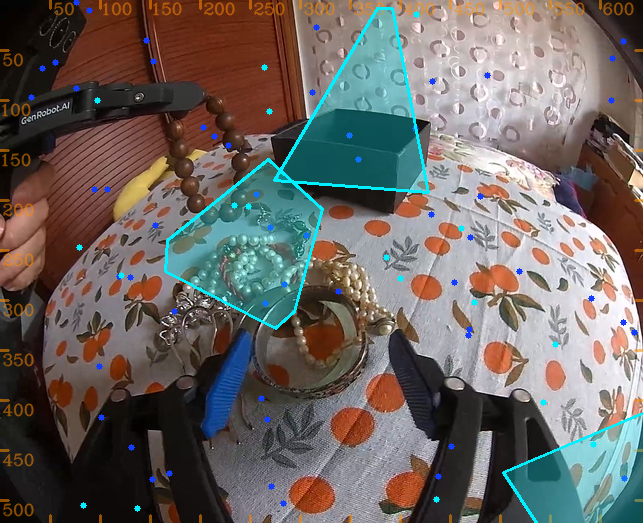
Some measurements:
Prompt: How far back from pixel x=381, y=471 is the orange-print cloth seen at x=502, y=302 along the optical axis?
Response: I'd say 5.0 cm.

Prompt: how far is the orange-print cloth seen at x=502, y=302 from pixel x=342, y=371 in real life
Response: About 11.9 cm, straight-line.

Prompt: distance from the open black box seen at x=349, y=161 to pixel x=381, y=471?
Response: They're about 20.7 cm apart.

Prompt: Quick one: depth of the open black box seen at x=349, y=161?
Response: Approximately 18.4 cm.

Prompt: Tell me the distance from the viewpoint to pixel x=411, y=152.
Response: About 18.5 cm.

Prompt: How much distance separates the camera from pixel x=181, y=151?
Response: The camera is 12.1 cm from pixel x=181, y=151.

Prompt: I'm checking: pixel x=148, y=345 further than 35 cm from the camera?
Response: No

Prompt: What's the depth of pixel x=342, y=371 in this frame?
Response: Pixel x=342, y=371 sits about 12.0 cm away.

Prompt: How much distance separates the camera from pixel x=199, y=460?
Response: It's about 4.1 cm away.

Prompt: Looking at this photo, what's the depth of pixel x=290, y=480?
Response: It's about 8.6 cm away.

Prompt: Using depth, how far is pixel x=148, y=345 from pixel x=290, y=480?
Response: About 13.1 cm.

